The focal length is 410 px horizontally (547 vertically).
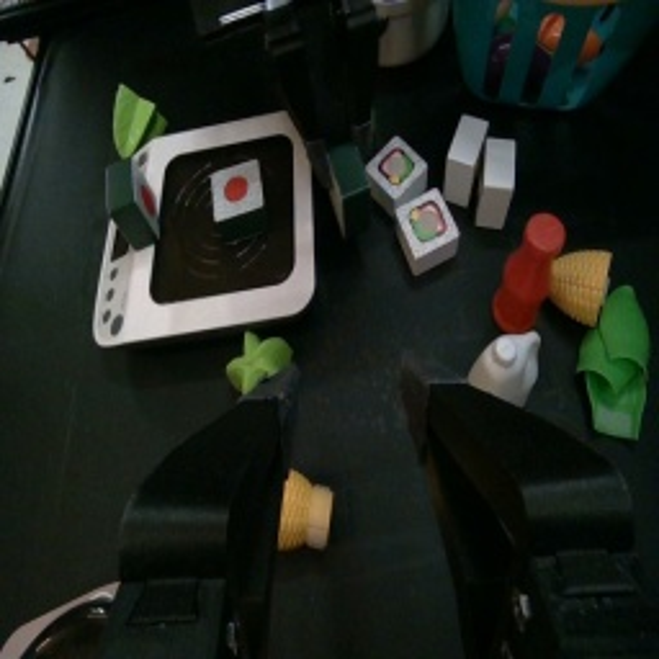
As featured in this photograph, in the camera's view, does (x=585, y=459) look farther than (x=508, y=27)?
No

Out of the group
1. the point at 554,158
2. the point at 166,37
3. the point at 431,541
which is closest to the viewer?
the point at 431,541

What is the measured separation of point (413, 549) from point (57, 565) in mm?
245

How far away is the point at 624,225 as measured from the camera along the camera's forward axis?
0.315 metres

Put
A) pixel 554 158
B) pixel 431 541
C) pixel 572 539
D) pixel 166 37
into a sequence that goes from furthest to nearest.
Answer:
pixel 166 37
pixel 554 158
pixel 431 541
pixel 572 539

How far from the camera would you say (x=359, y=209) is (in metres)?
0.280

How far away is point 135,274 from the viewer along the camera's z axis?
1.071 feet

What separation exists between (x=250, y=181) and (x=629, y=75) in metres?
0.352

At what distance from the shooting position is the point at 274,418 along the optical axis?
0.301 feet

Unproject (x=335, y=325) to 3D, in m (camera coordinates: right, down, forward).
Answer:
(0.003, -0.001, 0.318)

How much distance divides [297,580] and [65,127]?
451 millimetres

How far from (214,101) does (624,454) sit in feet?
1.423

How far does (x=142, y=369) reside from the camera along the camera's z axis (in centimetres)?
32.6

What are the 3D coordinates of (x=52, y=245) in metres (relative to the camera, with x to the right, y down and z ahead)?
(-0.272, -0.060, 0.390)

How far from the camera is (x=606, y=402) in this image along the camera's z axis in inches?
10.26

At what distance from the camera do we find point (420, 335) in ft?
0.999

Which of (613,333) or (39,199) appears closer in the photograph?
(613,333)

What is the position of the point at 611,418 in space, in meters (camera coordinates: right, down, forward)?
(0.181, 0.044, 0.259)

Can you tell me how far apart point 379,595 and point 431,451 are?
0.177 meters

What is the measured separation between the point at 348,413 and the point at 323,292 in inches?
3.17

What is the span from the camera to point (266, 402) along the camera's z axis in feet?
0.320

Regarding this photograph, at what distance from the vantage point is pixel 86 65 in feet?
1.619

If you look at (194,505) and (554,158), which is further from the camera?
(554,158)
